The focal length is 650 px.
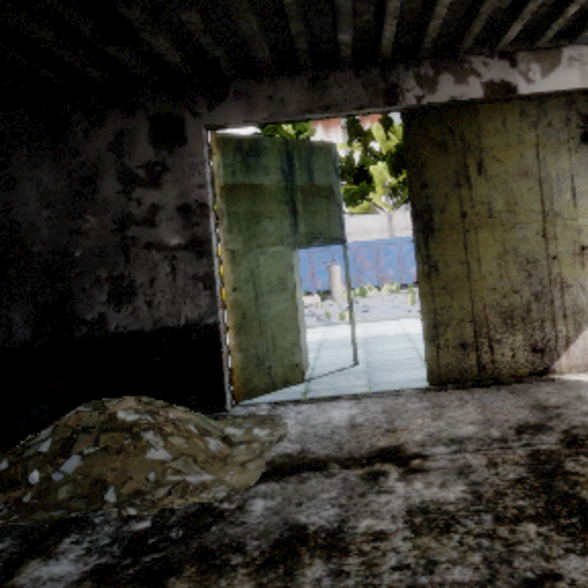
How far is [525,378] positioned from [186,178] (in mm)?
5398

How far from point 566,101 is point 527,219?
1.75 m

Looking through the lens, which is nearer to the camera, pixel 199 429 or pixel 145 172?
pixel 199 429

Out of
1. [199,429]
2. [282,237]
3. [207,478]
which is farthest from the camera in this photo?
[282,237]

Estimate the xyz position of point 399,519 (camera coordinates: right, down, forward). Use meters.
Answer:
(0.81, 1.66, 5.05)

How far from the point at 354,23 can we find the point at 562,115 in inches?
134

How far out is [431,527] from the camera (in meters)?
4.84

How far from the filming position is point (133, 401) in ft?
23.9

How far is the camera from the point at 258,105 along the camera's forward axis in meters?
8.77

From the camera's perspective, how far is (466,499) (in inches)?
207

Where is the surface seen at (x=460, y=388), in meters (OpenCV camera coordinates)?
(2.28, 1.25, 8.87)

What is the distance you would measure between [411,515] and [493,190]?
5230 mm

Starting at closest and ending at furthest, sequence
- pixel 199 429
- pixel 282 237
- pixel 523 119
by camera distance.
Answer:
1. pixel 199 429
2. pixel 523 119
3. pixel 282 237

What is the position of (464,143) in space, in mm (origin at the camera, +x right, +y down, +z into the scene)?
(2411, -2122, 8828)

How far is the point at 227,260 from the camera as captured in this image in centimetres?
937

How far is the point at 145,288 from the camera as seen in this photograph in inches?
359

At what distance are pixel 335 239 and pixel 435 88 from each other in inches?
130

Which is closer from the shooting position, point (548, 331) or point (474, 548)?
point (474, 548)

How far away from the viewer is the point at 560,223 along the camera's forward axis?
880 centimetres

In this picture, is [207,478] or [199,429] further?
[199,429]

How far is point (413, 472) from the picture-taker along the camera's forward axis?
5.98m

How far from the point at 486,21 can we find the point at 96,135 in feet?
17.7

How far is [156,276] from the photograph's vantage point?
908 centimetres
